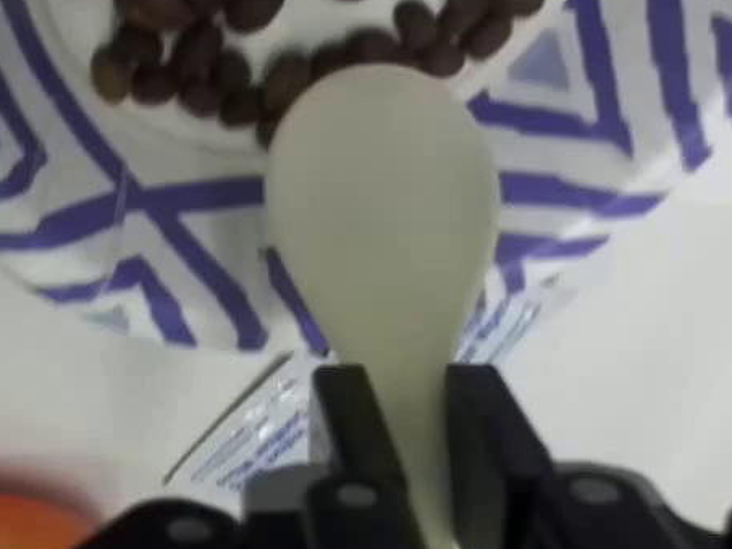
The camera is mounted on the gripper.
[request] What is the distance between the camera and the pale spoon at x=385, y=184? Answer in cm. Leave out the unit.
[reply] 18.7
[request] please estimate depth for the spot at x=576, y=322
Answer in cm. Leave out the unit.
[reply] 31.6
[request] What distance separates the spot at x=427, y=465 from the spot at x=438, y=359? Answer in cm. Leave out the unit.
[reply] 1.6
[request] Is the distance from the camera to the spot at x=527, y=222 greater than the distance to the spot at x=424, y=217?
[reply] yes
[request] I want to know how far the spot at x=427, y=465 is from the camera. Answer in cm. Leave out the unit.
[reply] 16.5
[request] what is distance of the spot at x=464, y=457 to the camera
Answer in cm. Leave out the unit.
[reply] 15.9
[request] Estimate the camera's range to the spot at x=47, y=29. Answer in cm. Leave out the unit.
[reply] 19.3
[request] Is the spot at x=438, y=359 less than 13 cm from the camera?
[reply] no
